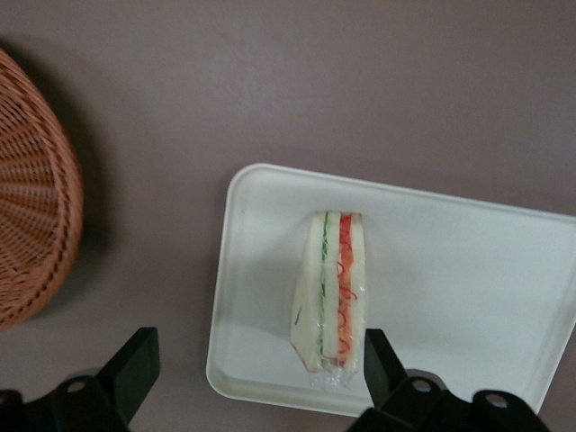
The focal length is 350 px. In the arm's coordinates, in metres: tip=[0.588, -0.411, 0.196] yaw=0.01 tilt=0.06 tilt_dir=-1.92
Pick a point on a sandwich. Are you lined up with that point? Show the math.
Sandwich: at (333, 288)
Where the gripper would land: (281, 229)
Error right in the picture ~ 0.047 m
Error up in the picture ~ -0.037 m
Picture right, in the arm's axes = (cos(yaw), sin(yaw)) = (cos(0.01), sin(0.01)) = (1.000, 0.010)
Picture up, in the arm's axes = (-sin(yaw), cos(yaw)) = (-0.010, 1.000)
Move = error right * picture right + error up * picture up = 0.047 * (1.000, 0.010) + (-0.037) * (-0.010, 1.000) = (0.047, -0.037) m
New position = tip + move = (0.588, -0.411) + (0.047, -0.037) = (0.635, -0.448) m
Length of the move = sqrt(0.047**2 + (-0.037)**2) = 0.060 m
Lined up (within 0.02 m)? 0.060 >= 0.02, so no
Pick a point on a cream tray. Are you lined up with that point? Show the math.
Cream tray: at (450, 271)
Where the gripper would land: (281, 229)
Error right in the picture ~ 0.176 m
Error up in the picture ~ -0.046 m
Picture right, in the arm's axes = (cos(yaw), sin(yaw)) = (cos(0.01), sin(0.01)) = (1.000, 0.010)
Picture up, in the arm's axes = (-sin(yaw), cos(yaw)) = (-0.010, 1.000)
Move = error right * picture right + error up * picture up = 0.176 * (1.000, 0.010) + (-0.046) * (-0.010, 1.000) = (0.176, -0.044) m
New position = tip + move = (0.588, -0.411) + (0.176, -0.044) = (0.764, -0.455) m
Length of the move = sqrt(0.176**2 + (-0.044)**2) = 0.181 m
Lined up (within 0.02 m)? 0.181 >= 0.02, so no
